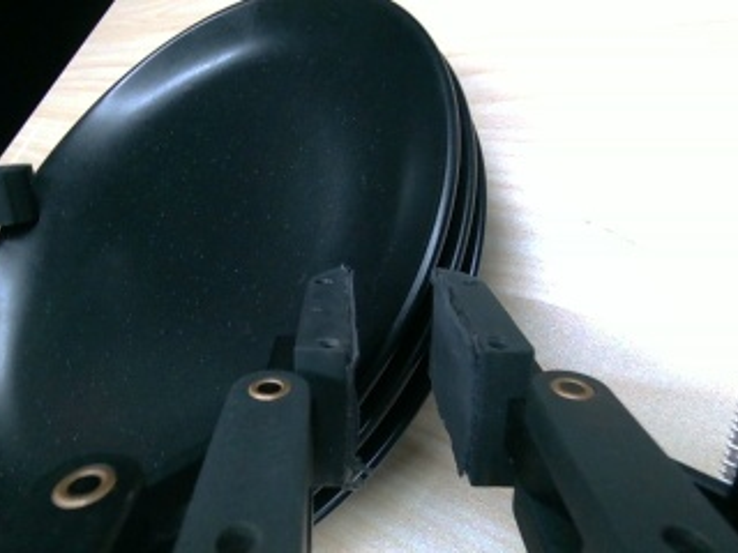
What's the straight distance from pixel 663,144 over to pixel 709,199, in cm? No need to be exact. 2cm
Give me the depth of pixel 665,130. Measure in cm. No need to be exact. 15cm
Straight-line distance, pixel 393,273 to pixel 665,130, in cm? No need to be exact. 10cm
